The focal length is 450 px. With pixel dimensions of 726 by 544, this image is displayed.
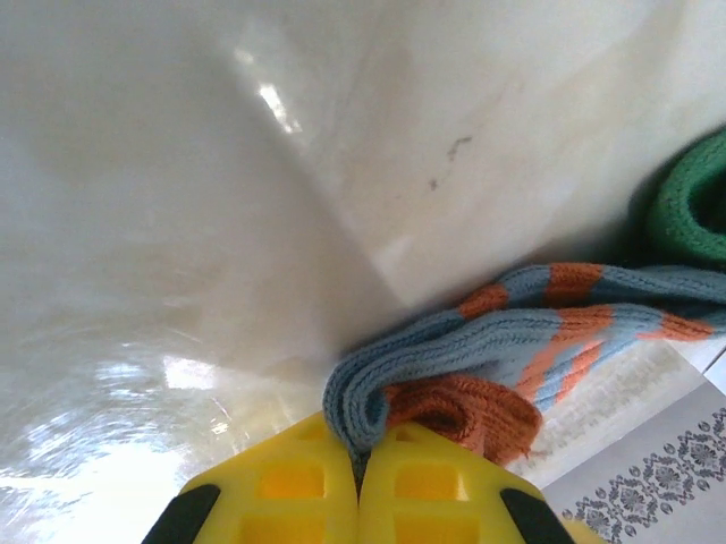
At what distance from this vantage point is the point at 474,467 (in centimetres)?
6.9

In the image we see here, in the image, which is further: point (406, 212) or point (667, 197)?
point (667, 197)

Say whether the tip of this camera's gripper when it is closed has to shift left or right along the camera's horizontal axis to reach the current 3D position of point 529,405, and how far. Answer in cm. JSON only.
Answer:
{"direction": "right", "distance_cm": 3.8}

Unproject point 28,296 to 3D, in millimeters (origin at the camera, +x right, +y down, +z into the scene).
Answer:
(-33, 2, 45)

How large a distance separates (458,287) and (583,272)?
0.080 feet

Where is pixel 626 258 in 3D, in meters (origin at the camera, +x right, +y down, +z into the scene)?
(0.070, -0.004, 0.114)

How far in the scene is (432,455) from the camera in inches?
2.87

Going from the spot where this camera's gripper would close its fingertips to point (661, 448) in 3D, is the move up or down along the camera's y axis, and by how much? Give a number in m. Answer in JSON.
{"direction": "down", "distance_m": 0.223}

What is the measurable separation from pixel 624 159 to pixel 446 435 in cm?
6.1

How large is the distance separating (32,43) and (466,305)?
0.07 m

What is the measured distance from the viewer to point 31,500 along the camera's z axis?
0.07 meters

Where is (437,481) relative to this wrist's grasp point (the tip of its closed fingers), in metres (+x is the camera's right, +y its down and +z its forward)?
(0.012, -0.001, -0.022)

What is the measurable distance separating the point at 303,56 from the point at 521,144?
1.45 inches

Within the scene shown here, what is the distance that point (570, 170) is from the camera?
0.244 feet

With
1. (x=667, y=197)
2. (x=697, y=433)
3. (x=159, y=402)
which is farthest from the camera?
(x=697, y=433)

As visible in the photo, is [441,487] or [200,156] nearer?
[200,156]

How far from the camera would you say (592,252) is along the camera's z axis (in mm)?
104

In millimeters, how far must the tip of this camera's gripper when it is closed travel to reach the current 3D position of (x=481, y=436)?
27

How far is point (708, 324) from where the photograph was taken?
94 millimetres

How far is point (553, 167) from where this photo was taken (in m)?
0.07

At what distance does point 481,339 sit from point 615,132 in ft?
0.14

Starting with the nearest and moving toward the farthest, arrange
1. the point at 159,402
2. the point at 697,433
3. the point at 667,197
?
the point at 159,402, the point at 667,197, the point at 697,433

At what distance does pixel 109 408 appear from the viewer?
0.209 feet

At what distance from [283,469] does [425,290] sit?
0.04 meters

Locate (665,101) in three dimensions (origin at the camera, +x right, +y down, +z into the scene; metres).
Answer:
(0.051, -0.029, 0.073)

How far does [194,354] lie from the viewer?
6.4 centimetres
